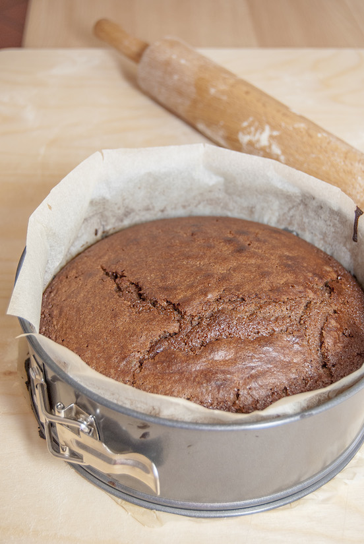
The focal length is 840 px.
Work out how far the rolling pin handle is from the camera's viewpoint. A rough figure will do.
Answer: 32 inches
In the real world, how long is the metal buckle on pan? A rough figure will do.
Answer: 4 inches
Now find how far the metal buckle on pan at pixel 85,438 is from the rolling pin handle at pixel 120,39. A rough figure will do.
Answer: 18 inches
Depth reading at the metal buckle on pan? A rough figure will do.
Answer: 19 inches
